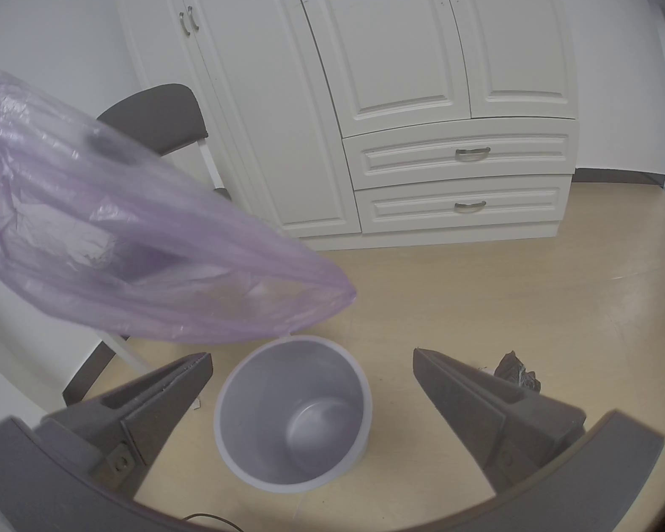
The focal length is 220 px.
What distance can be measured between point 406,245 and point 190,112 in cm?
87.2

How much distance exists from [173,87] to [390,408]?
3.239 ft

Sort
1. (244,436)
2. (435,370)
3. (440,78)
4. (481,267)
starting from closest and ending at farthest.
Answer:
(435,370) < (244,436) < (440,78) < (481,267)

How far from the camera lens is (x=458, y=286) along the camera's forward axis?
647mm

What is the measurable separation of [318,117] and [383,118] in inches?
7.84

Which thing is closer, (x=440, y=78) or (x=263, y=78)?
(x=440, y=78)

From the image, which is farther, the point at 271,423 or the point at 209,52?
the point at 209,52

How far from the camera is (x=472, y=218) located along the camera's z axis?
2.309 feet

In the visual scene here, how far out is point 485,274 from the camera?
2.129 feet

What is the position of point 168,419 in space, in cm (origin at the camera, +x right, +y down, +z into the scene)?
(-5.4, 5.5, 5.5)

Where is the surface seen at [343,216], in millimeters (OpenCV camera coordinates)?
(43, -188, 826)

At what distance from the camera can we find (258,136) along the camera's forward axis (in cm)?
66.9

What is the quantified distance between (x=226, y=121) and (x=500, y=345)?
1.10 meters

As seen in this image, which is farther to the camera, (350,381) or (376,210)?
(376,210)

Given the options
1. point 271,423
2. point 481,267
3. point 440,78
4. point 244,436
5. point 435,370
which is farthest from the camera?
point 481,267

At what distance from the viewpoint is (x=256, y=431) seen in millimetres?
330

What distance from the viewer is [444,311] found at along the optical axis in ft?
1.95

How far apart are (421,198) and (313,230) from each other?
437mm

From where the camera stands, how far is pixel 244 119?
634 millimetres

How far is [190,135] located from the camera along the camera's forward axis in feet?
1.56

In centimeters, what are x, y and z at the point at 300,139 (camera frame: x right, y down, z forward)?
(-10.0, -42.0, 65.7)

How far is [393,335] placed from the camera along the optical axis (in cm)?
58.2

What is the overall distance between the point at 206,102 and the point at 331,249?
790 mm
